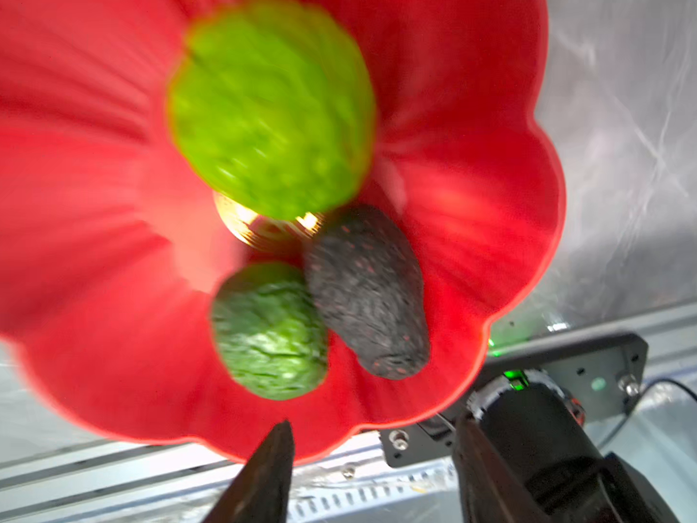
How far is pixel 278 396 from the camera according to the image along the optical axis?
164 millimetres

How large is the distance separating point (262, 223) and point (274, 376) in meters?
0.075

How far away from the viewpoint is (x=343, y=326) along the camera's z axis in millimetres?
148

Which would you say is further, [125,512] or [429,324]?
[125,512]

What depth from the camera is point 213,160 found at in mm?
109

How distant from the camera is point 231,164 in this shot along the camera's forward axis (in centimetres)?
10.8

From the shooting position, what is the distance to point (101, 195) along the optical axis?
0.533 feet

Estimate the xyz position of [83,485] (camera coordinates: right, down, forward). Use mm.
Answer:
(-199, 158, 263)

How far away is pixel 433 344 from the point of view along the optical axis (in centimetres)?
17.9

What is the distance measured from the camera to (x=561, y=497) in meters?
0.162

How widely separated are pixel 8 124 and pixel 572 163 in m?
0.255

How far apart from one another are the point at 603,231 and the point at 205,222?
0.763ft

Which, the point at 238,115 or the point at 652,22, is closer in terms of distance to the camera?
the point at 238,115

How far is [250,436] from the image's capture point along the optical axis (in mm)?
187

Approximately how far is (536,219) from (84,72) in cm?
19.5

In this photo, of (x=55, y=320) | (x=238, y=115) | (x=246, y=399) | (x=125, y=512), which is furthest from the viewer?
(x=125, y=512)

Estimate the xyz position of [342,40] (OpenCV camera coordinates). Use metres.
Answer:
(-0.002, -0.069, 0.107)
